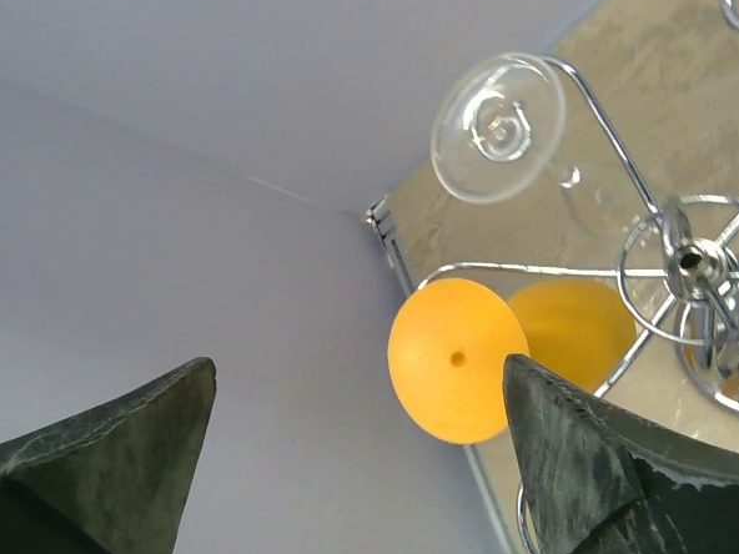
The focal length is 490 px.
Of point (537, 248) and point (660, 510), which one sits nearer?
point (660, 510)

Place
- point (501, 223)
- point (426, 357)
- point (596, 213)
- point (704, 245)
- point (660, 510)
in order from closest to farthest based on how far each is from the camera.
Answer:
point (660, 510) < point (704, 245) < point (426, 357) < point (596, 213) < point (501, 223)

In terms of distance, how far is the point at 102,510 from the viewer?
0.09m

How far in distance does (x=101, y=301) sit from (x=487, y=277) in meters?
0.42

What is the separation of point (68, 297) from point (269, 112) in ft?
1.03

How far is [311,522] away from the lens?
436 millimetres

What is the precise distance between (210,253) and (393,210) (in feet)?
1.02

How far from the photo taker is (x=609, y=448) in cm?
7.9

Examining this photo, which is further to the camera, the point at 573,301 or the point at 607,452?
the point at 573,301

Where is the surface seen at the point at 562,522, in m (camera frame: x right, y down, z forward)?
(0.041, 0.052, 0.099)

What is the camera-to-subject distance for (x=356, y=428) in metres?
0.54

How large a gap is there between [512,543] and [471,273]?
1.047ft

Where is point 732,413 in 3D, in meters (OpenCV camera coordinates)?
(0.311, 0.117, 0.400)

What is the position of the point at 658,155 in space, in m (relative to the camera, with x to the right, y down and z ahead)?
(0.299, -0.126, 0.490)

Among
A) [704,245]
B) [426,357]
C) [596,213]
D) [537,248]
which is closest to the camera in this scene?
[704,245]

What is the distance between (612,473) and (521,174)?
0.15 metres

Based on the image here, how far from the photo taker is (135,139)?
555mm

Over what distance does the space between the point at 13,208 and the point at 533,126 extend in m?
0.42

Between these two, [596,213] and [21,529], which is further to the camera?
[596,213]

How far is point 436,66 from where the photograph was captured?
60.4 cm

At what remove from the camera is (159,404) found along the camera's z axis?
0.364ft

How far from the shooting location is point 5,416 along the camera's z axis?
12.88 inches

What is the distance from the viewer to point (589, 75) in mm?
560
